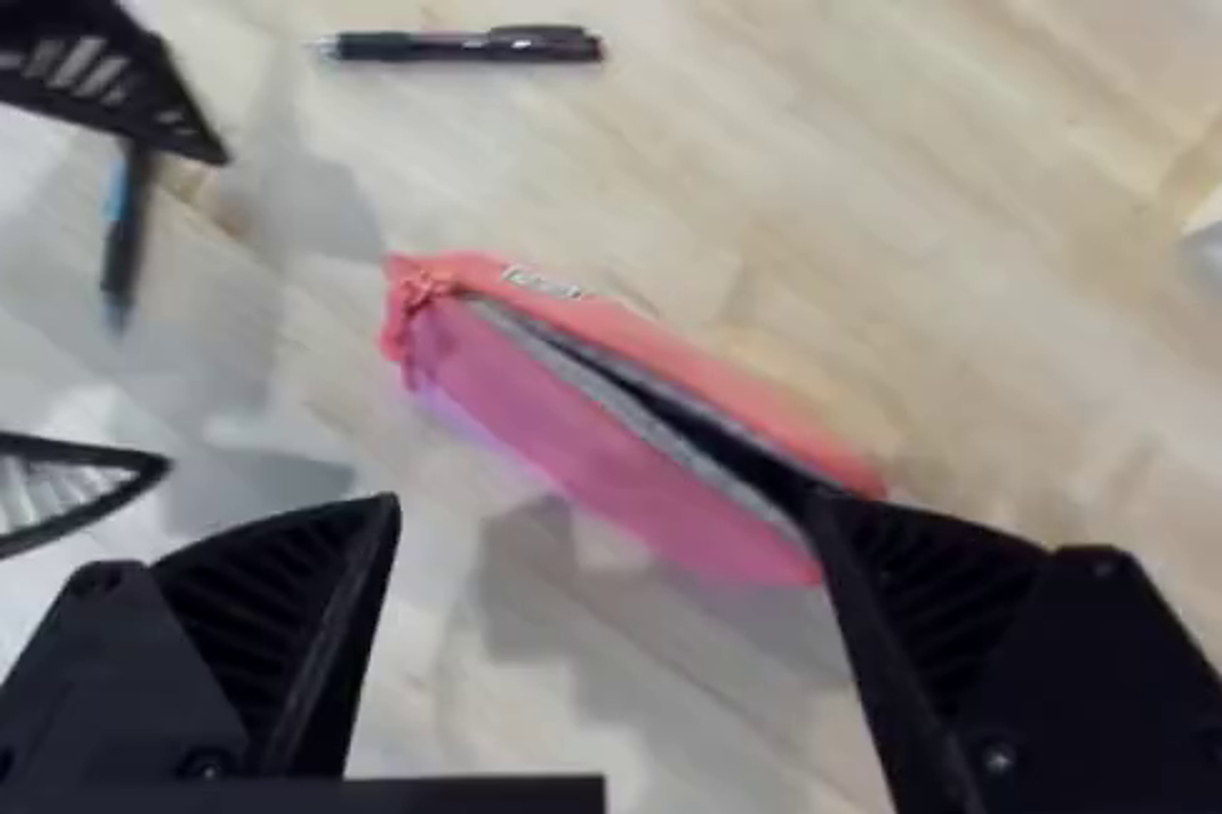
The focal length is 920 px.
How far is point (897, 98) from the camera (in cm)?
44.8
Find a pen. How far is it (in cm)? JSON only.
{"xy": [517, 41], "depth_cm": 44.3}
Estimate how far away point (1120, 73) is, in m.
0.45
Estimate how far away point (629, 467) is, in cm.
38.0
